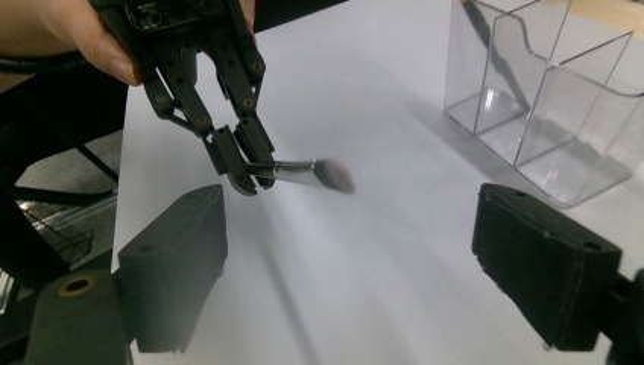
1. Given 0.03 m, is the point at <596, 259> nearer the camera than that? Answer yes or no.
no
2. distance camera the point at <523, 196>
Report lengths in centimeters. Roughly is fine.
about 8 cm
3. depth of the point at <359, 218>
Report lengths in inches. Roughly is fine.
about 9 in
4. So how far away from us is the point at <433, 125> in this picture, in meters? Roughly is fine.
about 0.28 m
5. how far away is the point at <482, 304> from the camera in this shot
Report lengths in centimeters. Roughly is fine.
about 18 cm
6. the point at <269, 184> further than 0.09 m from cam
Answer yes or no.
yes
